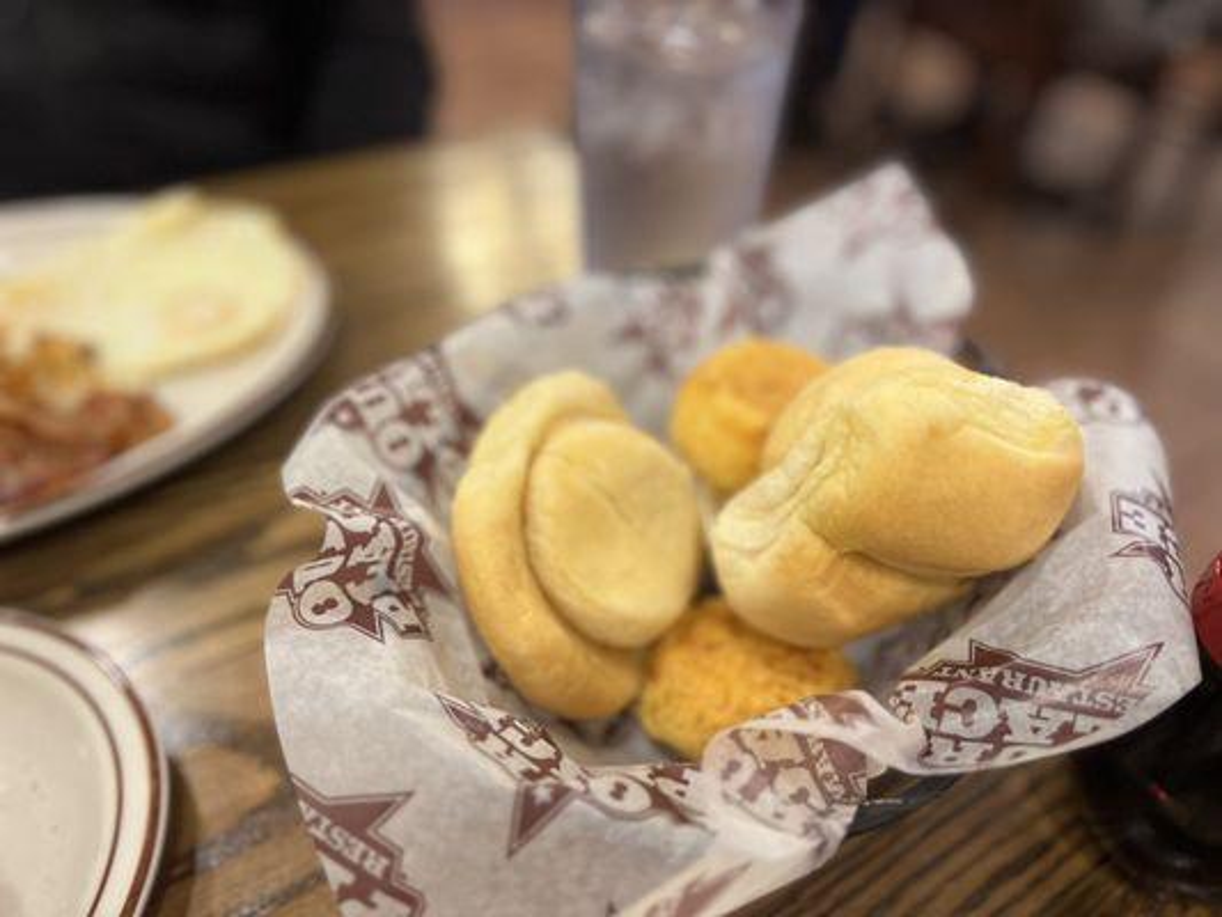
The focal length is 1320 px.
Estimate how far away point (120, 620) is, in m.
0.430
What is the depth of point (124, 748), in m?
0.358
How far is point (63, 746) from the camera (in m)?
0.366
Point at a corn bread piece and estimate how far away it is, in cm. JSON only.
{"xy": [727, 677], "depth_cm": 36.1}
